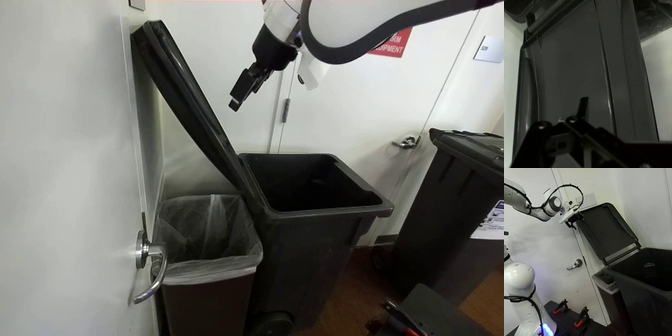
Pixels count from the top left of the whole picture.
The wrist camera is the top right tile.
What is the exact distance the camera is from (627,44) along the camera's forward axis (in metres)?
0.317

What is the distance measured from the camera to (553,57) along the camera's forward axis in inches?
21.07

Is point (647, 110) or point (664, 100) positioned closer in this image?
point (647, 110)

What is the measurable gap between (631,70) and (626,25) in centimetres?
9.6

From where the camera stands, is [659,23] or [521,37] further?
[521,37]

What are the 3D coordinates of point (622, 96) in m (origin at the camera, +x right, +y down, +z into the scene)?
(0.064, 0.023, 0.315)

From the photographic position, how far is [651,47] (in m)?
0.654

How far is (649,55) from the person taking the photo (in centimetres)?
62.6

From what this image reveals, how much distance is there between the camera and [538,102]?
0.592m

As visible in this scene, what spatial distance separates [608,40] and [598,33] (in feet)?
0.142

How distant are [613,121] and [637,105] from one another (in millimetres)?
78

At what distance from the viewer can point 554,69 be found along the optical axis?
1.726 ft

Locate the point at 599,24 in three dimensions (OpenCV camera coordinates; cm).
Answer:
(2.7, -14.0, 40.0)

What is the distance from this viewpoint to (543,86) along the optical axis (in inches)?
22.52

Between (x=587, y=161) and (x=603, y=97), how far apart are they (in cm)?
26.8

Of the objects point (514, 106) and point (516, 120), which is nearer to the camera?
point (516, 120)

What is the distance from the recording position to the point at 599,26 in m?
0.399

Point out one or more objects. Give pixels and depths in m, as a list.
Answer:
- raised lid (580, 69): 0.438 m
